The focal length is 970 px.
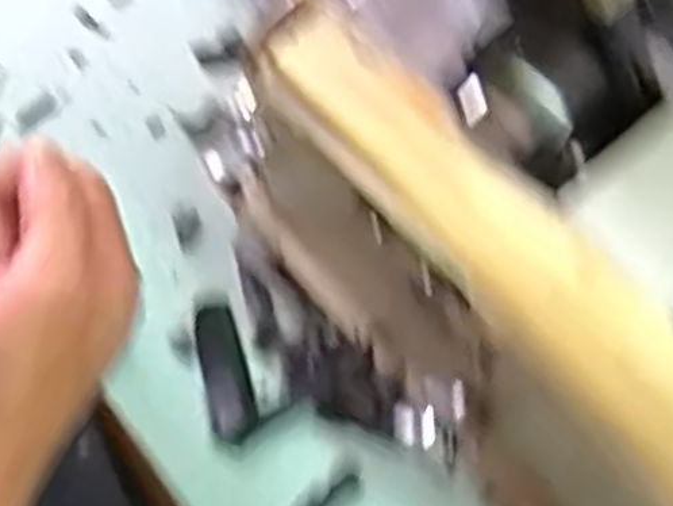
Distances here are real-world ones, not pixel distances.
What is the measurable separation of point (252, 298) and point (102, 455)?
101 mm

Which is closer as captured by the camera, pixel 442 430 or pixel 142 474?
pixel 442 430

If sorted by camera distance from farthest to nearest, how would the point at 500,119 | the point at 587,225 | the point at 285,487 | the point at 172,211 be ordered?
the point at 172,211 → the point at 285,487 → the point at 500,119 → the point at 587,225

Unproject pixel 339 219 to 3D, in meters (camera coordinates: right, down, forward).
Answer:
(0.002, -0.015, 0.438)

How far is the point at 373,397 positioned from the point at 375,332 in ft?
0.100

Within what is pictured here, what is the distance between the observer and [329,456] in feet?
1.461

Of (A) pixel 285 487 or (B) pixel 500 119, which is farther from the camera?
(A) pixel 285 487

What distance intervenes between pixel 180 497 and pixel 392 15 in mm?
234

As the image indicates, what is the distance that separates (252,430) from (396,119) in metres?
0.175

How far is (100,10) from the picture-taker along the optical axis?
540 mm

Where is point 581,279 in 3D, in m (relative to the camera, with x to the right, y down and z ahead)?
(0.083, 0.009, 0.324)

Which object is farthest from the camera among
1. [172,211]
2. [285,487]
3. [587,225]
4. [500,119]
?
[172,211]

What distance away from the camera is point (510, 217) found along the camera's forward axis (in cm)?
33.5

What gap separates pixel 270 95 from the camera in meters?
0.376

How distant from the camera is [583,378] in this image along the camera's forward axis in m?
0.320

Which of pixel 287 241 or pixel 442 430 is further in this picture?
pixel 287 241

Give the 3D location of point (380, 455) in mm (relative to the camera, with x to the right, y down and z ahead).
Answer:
(20, 93, 444)

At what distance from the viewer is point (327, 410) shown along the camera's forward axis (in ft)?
1.484

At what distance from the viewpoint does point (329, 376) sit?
45.9cm

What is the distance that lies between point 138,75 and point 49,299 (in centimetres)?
25.1

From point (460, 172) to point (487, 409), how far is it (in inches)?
4.62

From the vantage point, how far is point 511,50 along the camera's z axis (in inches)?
14.51

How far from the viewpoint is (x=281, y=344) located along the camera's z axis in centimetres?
46.6
